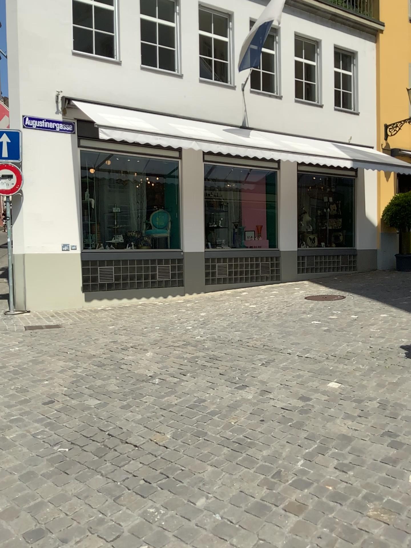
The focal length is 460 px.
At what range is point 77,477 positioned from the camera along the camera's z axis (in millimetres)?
2473

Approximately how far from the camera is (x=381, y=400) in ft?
11.6

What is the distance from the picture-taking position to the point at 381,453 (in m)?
2.70

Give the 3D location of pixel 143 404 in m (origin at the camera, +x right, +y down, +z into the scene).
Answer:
(-0.49, 1.02, 3.52)

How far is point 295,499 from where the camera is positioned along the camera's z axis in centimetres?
226

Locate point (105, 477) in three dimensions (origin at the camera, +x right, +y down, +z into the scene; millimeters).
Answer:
(-550, 1111, 2469)

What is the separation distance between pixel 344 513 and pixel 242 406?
4.42 ft

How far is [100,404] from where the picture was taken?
3523mm

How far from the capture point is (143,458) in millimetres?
2670

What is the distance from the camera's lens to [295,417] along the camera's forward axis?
322cm

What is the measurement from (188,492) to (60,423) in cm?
126

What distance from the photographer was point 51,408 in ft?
11.3

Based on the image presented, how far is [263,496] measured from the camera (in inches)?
89.7

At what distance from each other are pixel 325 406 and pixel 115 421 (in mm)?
1540

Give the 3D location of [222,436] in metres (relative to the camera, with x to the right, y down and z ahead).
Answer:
(0.10, 1.06, 2.94)
